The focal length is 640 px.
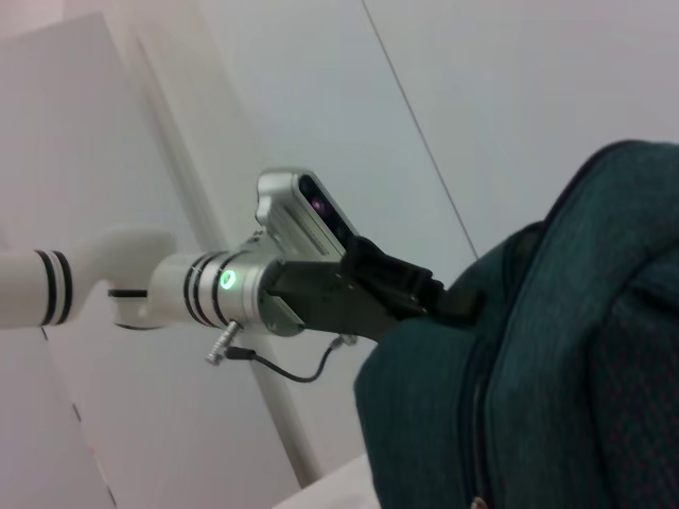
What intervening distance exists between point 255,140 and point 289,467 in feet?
2.32

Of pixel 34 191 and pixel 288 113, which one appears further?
pixel 34 191

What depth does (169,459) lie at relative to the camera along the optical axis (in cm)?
131.2

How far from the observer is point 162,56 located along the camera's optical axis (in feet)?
4.09

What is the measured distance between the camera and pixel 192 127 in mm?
1260

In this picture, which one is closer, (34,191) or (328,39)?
(328,39)

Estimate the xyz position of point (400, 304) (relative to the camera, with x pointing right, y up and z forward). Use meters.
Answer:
(0.029, -0.026, 0.348)

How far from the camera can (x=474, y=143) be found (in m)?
0.67

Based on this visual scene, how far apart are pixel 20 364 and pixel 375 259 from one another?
1145 millimetres

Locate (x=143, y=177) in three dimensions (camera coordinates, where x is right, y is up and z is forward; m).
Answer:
(-0.427, 0.166, 1.359)

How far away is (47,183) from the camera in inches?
51.83

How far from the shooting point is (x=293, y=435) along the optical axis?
1.37 metres

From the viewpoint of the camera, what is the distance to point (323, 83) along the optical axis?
852 mm

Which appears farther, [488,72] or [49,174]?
[49,174]

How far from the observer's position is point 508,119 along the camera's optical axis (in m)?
0.62

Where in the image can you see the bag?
(552, 370)

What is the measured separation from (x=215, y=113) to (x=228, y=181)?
12.9 centimetres

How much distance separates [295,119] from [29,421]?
82.3cm
